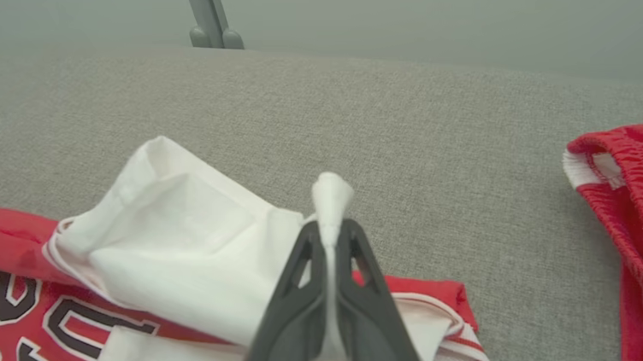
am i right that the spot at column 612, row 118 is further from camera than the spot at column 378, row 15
No

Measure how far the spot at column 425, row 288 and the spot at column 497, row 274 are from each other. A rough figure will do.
Roughly 34 millimeters

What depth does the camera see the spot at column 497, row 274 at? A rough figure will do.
Roughly 183 millimeters

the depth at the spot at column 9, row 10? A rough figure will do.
Roughly 954 millimeters

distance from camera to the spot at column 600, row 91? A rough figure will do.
Roughly 264 millimeters

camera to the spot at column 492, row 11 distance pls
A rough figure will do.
Roughly 539 millimeters

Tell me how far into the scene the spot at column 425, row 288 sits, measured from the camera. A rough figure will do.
Roughly 176 millimeters

